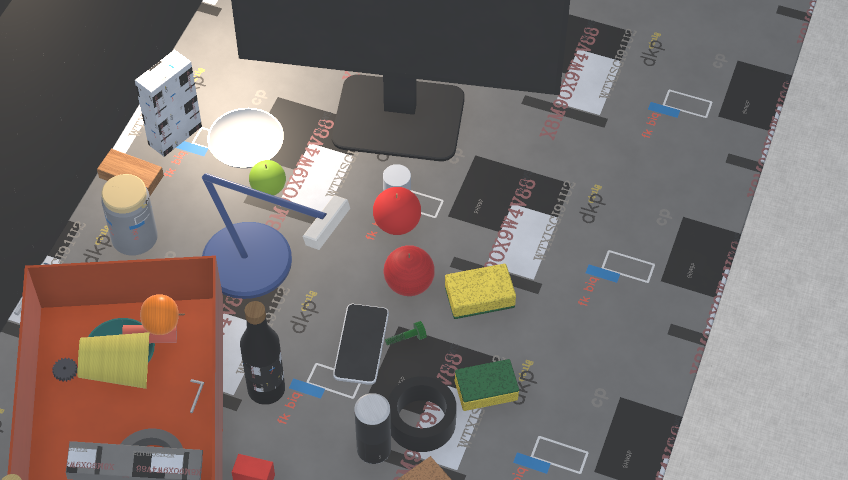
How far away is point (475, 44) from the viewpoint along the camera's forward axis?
2.746m

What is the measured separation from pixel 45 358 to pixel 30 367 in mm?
62

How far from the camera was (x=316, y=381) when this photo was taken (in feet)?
8.644

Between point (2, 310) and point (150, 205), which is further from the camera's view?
point (2, 310)

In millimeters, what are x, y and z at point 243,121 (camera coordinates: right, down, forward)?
(-318, -209, 2922)

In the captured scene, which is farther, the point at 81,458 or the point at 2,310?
the point at 2,310

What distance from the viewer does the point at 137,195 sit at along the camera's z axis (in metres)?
2.677

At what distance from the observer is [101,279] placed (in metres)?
2.653

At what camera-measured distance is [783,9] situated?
121.96 inches

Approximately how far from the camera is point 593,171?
2.878 m

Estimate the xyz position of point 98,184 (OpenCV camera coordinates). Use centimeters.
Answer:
(-56.1, -9.6, 285.6)

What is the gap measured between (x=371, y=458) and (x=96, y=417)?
44.0 centimetres

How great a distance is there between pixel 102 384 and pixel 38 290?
0.620ft

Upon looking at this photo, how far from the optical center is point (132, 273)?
264.5cm

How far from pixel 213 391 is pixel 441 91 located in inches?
30.36

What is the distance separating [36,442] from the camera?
256.7cm

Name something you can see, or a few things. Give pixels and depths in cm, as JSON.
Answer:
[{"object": "bottle", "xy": [261, 357], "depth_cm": 249.5}, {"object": "cylinder", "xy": [396, 177], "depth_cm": 282.2}]
